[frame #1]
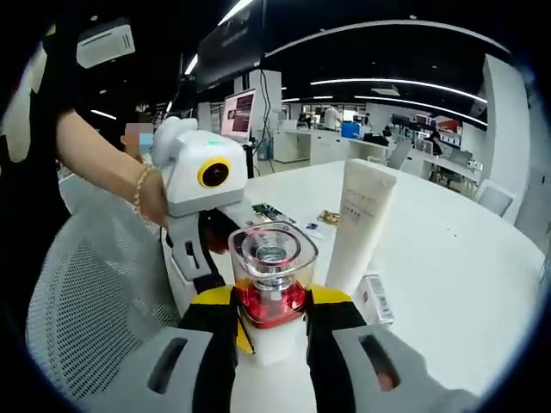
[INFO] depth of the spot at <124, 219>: 26.5 centimeters
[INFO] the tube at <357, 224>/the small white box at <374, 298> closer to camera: the tube
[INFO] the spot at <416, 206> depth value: 47.6 centimeters
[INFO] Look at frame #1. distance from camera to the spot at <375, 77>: 343.0 centimeters
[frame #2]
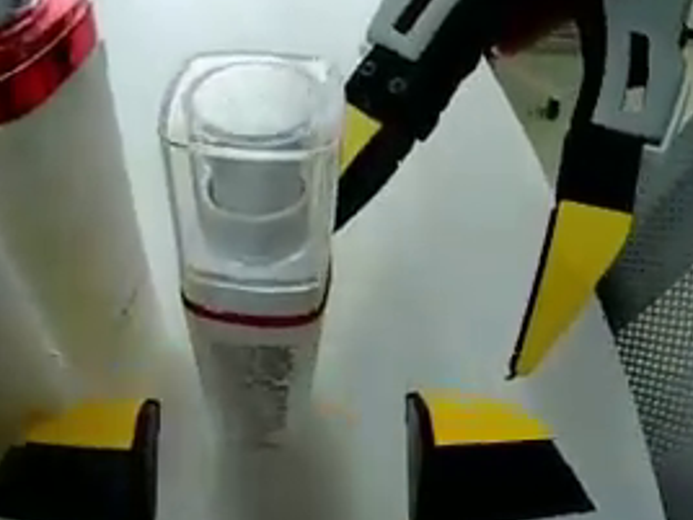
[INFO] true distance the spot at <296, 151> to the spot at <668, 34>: 12.5 centimeters
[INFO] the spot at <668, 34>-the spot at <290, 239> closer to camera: the spot at <290, 239>
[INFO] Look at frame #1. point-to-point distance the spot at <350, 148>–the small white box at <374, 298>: 273.5 centimeters
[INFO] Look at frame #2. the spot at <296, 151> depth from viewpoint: 8.0 centimeters
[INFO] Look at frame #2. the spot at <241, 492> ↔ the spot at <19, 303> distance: 9.7 centimeters
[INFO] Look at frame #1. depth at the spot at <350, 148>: 249.7 centimeters
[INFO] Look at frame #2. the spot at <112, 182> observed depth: 11.2 centimeters
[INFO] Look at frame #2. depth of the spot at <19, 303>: 9.0 centimeters
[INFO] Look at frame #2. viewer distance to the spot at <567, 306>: 13.1 centimeters
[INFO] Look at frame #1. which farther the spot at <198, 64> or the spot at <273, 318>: the spot at <198, 64>
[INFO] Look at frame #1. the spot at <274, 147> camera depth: 393.7 centimeters
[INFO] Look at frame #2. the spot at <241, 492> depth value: 15.7 centimeters
